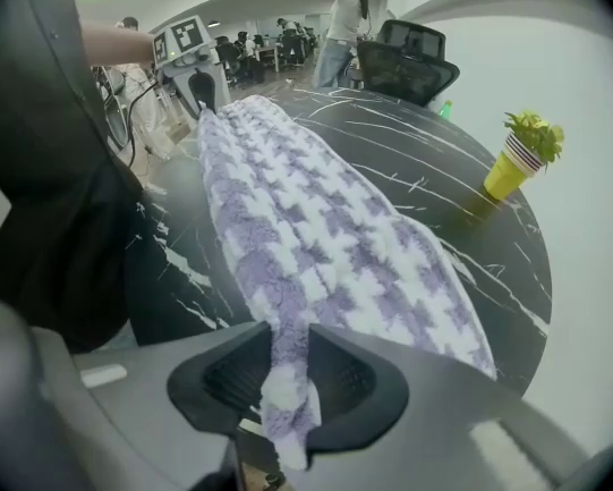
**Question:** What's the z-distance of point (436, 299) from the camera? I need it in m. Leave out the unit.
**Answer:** 0.137

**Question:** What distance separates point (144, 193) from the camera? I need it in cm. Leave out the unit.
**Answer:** 21.4

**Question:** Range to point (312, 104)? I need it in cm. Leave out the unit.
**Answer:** 34.2

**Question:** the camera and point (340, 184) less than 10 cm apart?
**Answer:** No

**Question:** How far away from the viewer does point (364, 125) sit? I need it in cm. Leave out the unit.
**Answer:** 28.9

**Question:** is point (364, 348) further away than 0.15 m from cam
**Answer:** No

